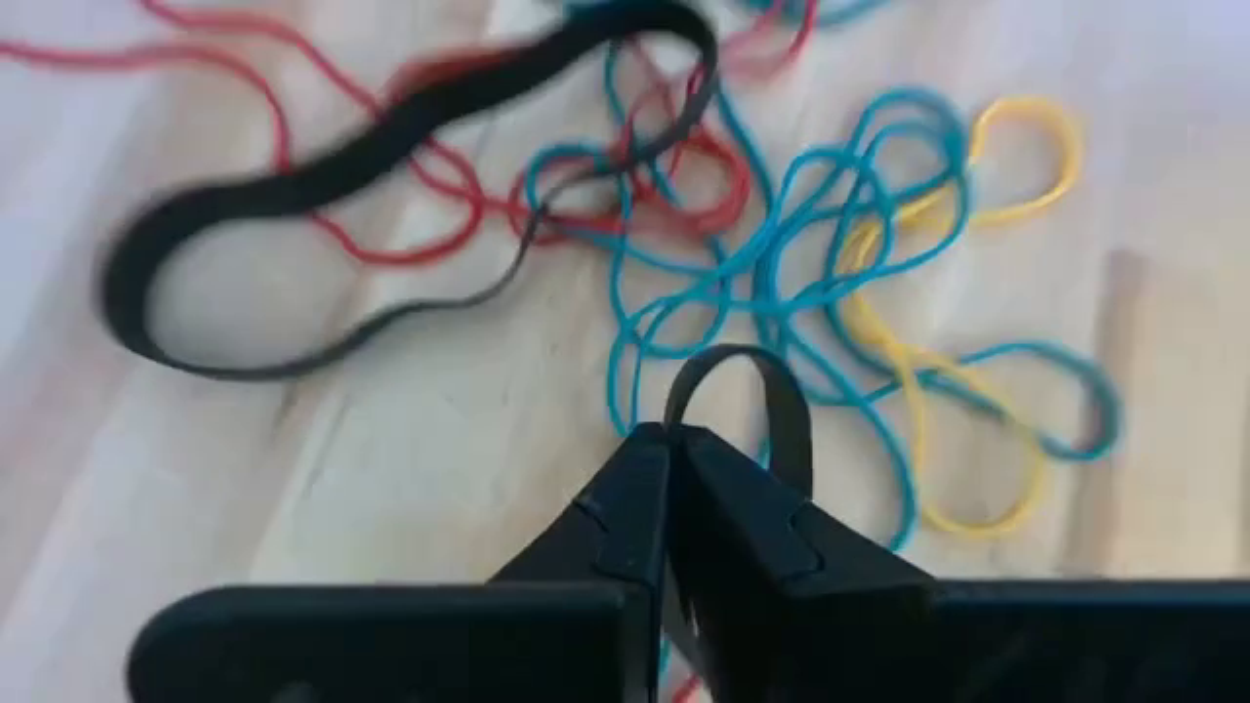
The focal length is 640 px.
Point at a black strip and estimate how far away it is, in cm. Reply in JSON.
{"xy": [288, 194], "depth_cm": 15.2}
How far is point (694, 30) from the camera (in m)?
0.17
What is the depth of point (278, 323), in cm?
15.0
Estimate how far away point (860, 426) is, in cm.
15.4
